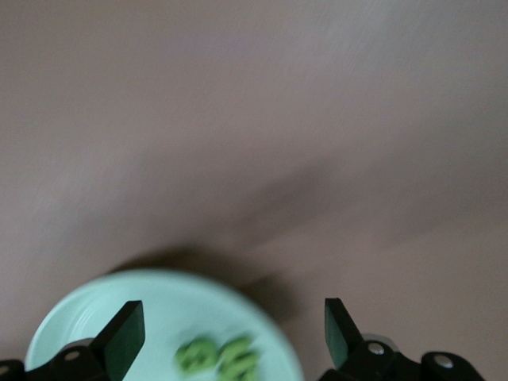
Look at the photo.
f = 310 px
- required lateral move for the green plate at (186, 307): left
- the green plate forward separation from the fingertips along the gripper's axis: 58 millimeters
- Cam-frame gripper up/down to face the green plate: down
